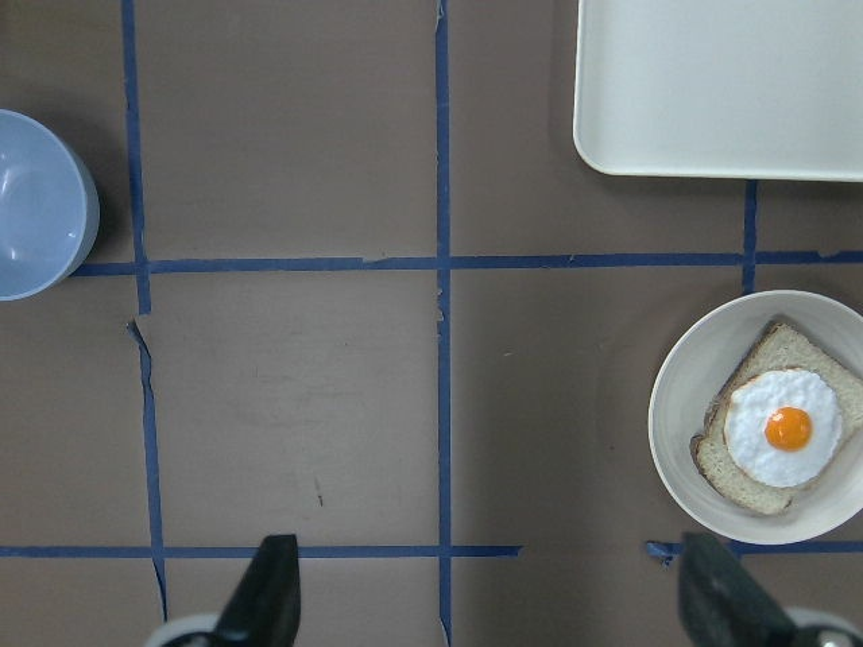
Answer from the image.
How far forward, along the gripper's axis, is the plate at (711, 349) from the tips of the jaws, in cm? Tell me briefly.
33.6 cm from the fingertips.
How big is the sideways gap from the hand to the plate at (711, 349), and which way, in cm? Tell me briefly.
About 20.2 cm right.
For alignment with the egg-topped slice at (784, 421), would you move the gripper left or right? Tell me briefly.
Right, that's it.
on the wrist cam picture how far up or down is the plate at (711, 349) from where the fingers aim
In cm, please. Tell me briefly.
Offset is 0.1 cm up.
how far do the fingers have to go forward to get to the egg-topped slice at (784, 421)
In cm, please. Tell me briefly.
30.8 cm forward.
